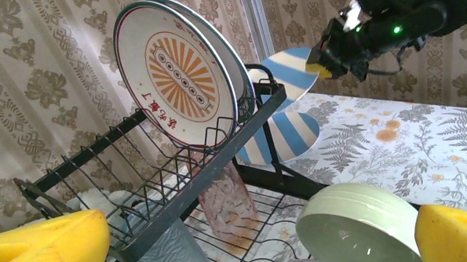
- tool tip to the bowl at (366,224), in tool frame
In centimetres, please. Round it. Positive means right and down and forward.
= [10, 15, 14]
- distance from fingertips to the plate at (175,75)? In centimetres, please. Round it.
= 32
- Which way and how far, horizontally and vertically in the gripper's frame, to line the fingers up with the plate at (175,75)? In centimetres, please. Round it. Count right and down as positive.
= [-10, 6]
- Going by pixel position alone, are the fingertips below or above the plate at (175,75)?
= below
